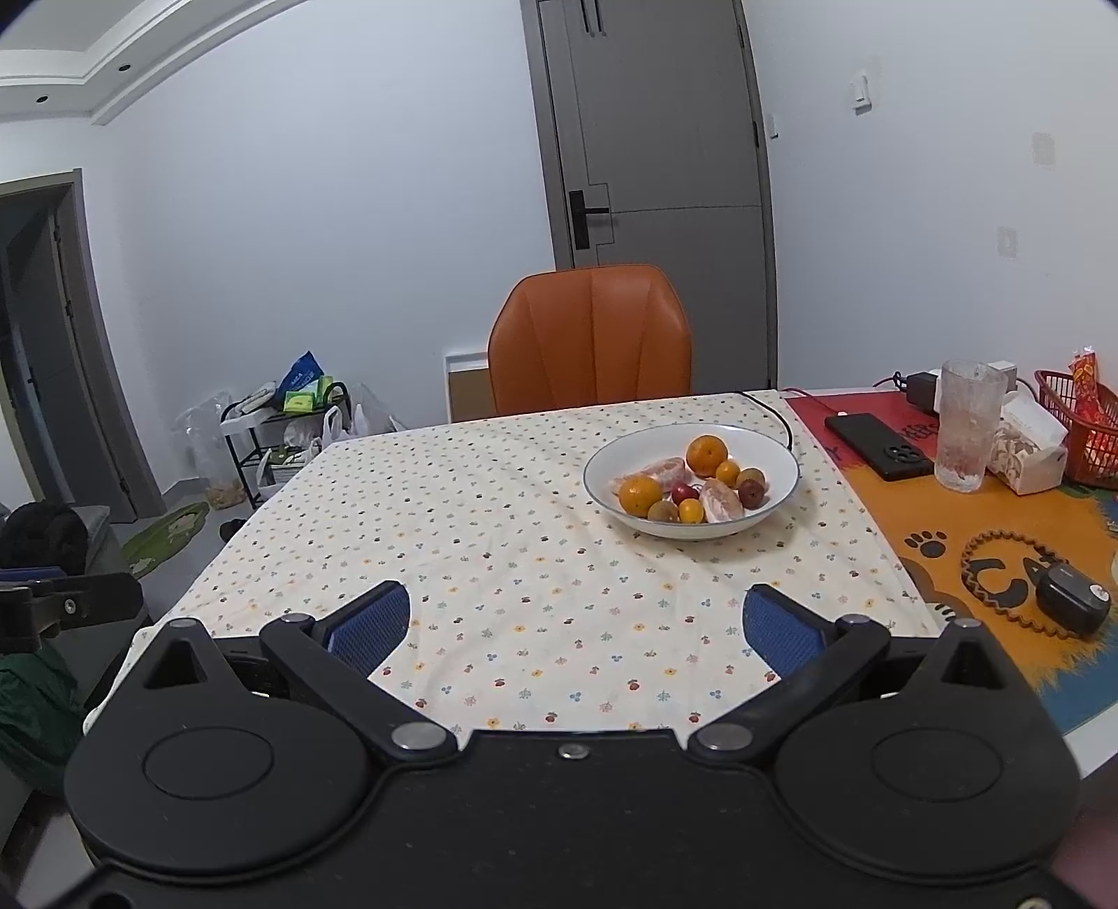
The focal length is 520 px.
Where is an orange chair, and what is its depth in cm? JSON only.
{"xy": [591, 335], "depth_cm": 124.0}
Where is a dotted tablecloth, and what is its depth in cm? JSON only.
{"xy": [488, 546], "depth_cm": 48.0}
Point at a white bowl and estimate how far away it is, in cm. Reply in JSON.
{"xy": [782, 459], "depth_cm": 49.3}
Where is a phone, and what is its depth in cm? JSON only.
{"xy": [876, 444], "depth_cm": 54.4}
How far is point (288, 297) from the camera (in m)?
2.021
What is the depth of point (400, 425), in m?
2.088
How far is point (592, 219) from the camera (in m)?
1.891
